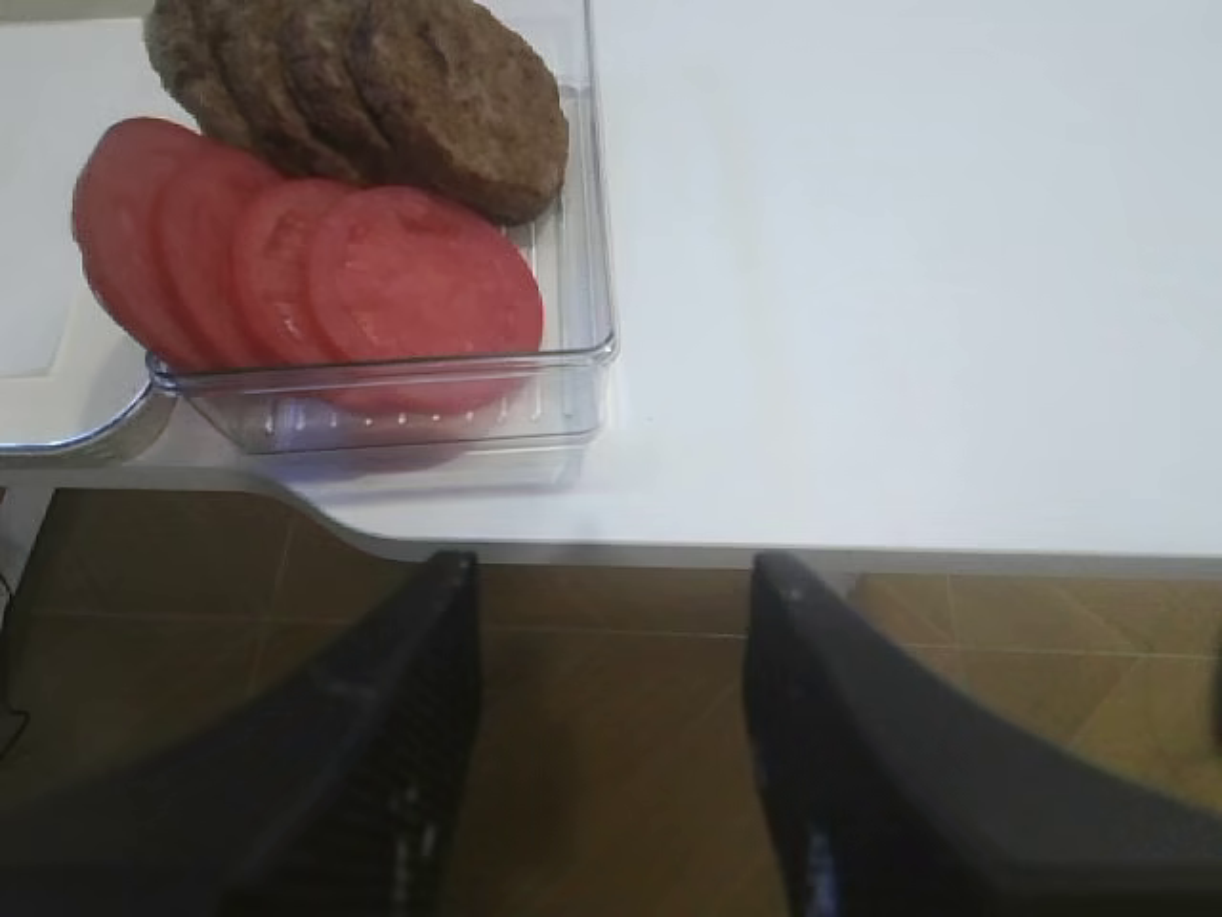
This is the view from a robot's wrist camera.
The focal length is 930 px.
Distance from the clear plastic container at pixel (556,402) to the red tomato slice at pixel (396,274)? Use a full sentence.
The Euclidean distance from the red tomato slice at pixel (396,274) to the clear plastic container at pixel (556,402) measures 6.6 cm.

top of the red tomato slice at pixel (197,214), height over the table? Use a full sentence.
The top of the red tomato slice at pixel (197,214) is 7.0 cm above the table.

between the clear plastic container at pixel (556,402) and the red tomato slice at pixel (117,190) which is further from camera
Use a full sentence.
Between the clear plastic container at pixel (556,402) and the red tomato slice at pixel (117,190), the one lying at greater depth is the clear plastic container.

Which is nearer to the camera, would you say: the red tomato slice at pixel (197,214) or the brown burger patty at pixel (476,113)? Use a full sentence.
Of the brown burger patty at pixel (476,113) and the red tomato slice at pixel (197,214), the one nearer the lens is the red tomato slice.

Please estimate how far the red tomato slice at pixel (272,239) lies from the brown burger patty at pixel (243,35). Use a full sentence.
The segment joining the red tomato slice at pixel (272,239) and the brown burger patty at pixel (243,35) has a length of 7.6 cm.

